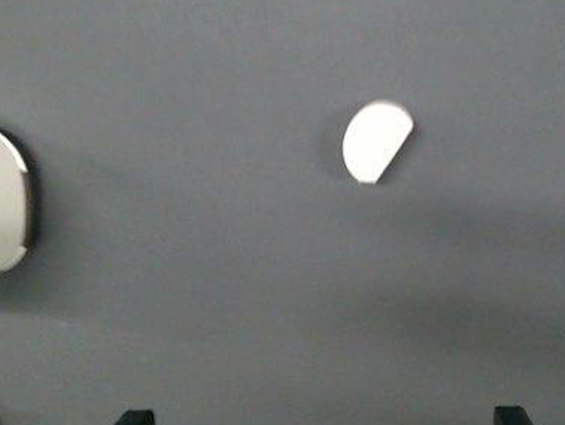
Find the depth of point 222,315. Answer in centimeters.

54.5 cm

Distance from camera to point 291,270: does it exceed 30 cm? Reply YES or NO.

YES

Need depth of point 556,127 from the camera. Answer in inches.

17.4 in

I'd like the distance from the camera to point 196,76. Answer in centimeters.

48.9 cm

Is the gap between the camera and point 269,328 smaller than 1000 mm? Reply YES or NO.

YES

